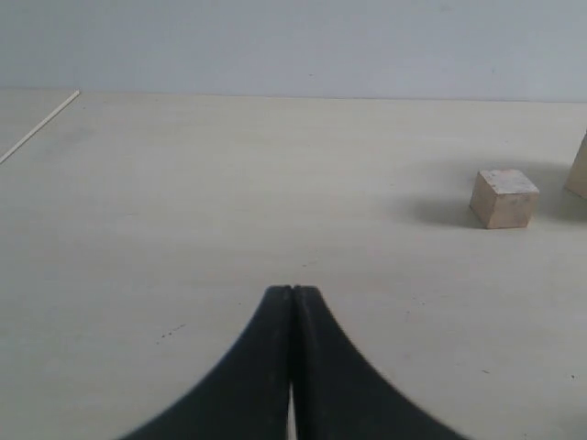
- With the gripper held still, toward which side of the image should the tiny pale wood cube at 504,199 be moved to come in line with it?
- Left.
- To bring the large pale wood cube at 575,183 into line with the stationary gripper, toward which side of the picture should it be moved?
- Left.
